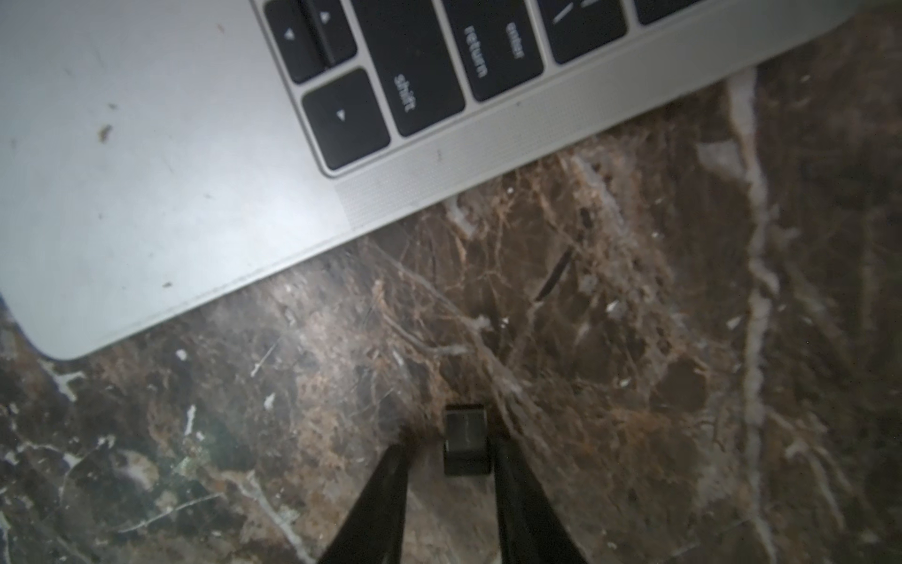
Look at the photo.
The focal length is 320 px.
Before approaching the wireless mouse receiver, the arm must first move 4 millimetres to the right and 7 millimetres up.
From the lens, the wireless mouse receiver is about 92 millimetres away.
